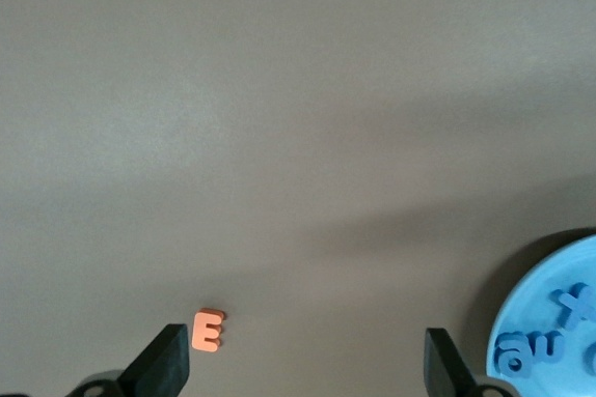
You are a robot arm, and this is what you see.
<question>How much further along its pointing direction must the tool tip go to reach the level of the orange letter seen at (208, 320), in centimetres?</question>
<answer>That'd be 13.9 centimetres.</answer>
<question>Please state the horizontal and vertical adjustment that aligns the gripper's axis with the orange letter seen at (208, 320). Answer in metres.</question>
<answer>The gripper should go 0.085 metres to the left and 0.046 metres down.</answer>
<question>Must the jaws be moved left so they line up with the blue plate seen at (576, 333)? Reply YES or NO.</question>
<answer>NO</answer>
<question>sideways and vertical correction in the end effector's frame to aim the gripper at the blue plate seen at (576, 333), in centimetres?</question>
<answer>The sideways and vertical offset from the gripper's axis to the blue plate seen at (576, 333) is 20.0 centimetres to the right and 5.8 centimetres down.</answer>
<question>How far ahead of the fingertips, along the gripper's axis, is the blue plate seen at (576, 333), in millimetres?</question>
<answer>Estimated 142 millimetres.</answer>
